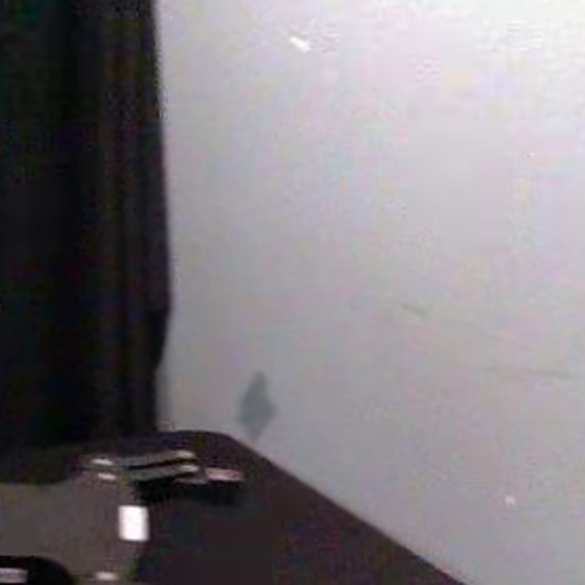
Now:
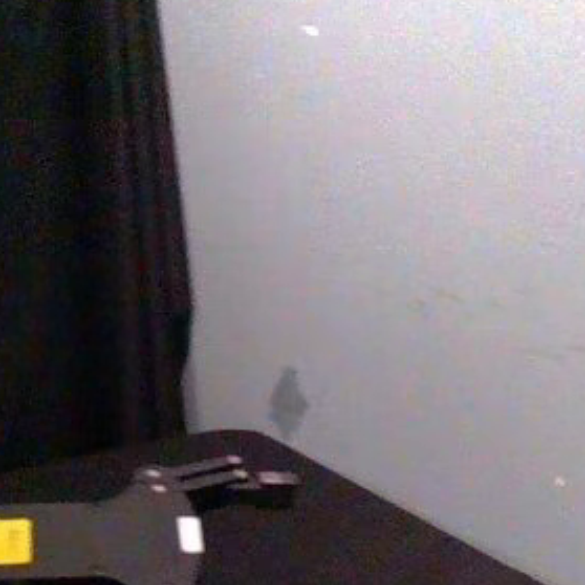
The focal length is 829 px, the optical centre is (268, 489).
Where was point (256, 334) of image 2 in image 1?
[229, 337]
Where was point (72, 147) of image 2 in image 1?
[60, 139]
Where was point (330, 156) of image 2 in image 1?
[310, 167]
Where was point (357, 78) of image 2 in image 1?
[341, 94]
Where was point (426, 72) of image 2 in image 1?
[406, 93]
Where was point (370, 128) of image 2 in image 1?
[350, 143]
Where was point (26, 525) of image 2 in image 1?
out of view
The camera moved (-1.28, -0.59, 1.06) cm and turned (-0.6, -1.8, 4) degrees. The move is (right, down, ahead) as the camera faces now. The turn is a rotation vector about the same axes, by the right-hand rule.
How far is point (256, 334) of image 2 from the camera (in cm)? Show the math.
In image 1: (229, 337)
Lens distortion: small
With the camera's turn undone = (229, 337) rotated by (0.6, 1.8, -4) degrees = (244, 330)
Shift in x = 244 − 256 = -12 px
Pixels from centre = 244 − 268 = -24 px
Depth = (focal length × move right − pixels from centre × move ahead) ÷ shift = (829 × (-1.28) − (-24) × 1.06) ÷ (-12) = (-1061.12 − (-25.44)) ÷ (-12) = -1035.68 ÷ (-12) = 86.3 cm
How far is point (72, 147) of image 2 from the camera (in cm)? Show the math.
In image 1: (60, 139)
Lens distortion: small
With the camera's turn undone = (60, 139) rotated by (0.6, 1.8, -4) degrees = (63, 146)
Shift in x = 63 − 72 = -9 px, too small to triangulate
Depth by eye ≈ 88.8 cm
